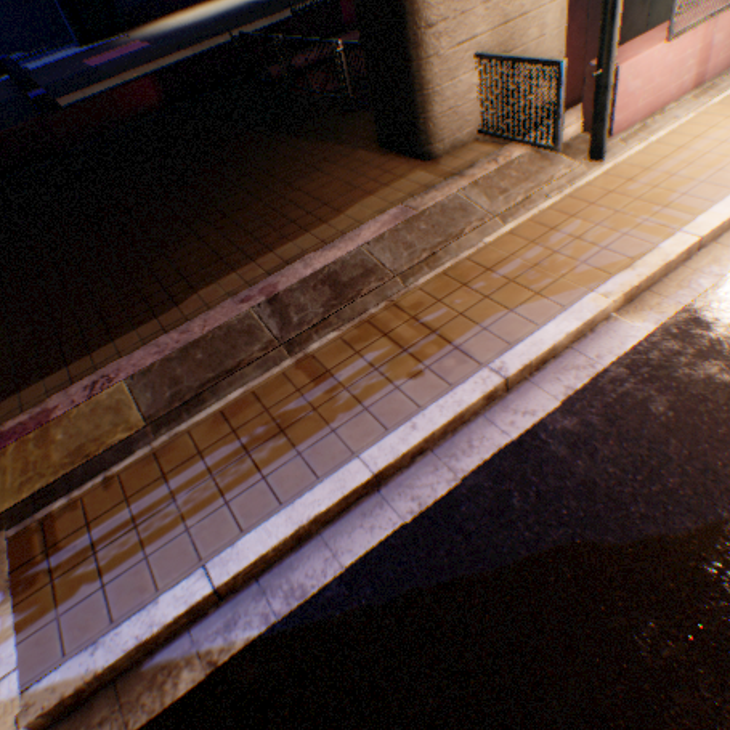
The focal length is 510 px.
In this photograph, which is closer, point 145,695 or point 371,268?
point 145,695

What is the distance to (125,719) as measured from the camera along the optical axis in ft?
11.7

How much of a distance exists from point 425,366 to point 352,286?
5.01ft

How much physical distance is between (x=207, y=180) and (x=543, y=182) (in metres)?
5.78

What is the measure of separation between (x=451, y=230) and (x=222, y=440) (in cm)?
379

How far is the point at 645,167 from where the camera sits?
268 inches

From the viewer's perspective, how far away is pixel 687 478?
412 cm

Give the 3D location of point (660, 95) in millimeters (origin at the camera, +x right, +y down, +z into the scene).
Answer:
(4266, -3960, 7601)

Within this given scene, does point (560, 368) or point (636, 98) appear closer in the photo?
point (560, 368)

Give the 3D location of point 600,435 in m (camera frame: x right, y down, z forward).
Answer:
(1.90, 0.55, 4.48)

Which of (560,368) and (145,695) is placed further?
(560,368)

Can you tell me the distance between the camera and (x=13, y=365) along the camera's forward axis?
6066 millimetres

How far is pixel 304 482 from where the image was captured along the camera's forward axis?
14.4 feet

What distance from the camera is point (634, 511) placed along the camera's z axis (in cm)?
402

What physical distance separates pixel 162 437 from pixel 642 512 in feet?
13.6

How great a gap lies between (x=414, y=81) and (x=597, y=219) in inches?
123

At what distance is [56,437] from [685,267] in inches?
266

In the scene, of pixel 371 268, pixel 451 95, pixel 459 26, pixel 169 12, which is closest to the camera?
pixel 371 268

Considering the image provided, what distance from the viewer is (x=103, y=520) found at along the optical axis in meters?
4.46

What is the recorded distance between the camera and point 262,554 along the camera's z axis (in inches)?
158

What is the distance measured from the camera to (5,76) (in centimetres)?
2612

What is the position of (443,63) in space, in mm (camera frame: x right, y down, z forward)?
(1071, -4194, 6897)

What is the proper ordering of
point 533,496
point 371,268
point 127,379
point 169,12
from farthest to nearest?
point 169,12, point 371,268, point 127,379, point 533,496
